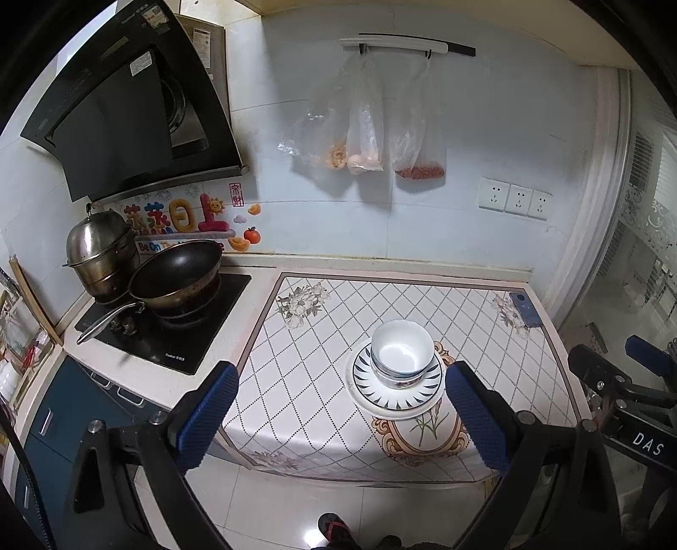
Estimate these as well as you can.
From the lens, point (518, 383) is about 48.2 centimetres away.
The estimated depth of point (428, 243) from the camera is 76.8 centimetres.
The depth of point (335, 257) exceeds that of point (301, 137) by 29.1 centimetres.
